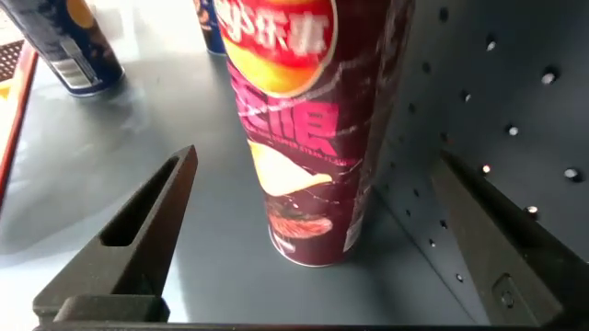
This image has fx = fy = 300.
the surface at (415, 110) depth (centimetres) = 16
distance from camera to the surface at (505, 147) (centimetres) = 12
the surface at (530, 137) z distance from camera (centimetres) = 11
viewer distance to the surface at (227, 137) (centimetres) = 29
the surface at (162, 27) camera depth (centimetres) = 45
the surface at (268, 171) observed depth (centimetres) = 14
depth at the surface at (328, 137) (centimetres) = 11
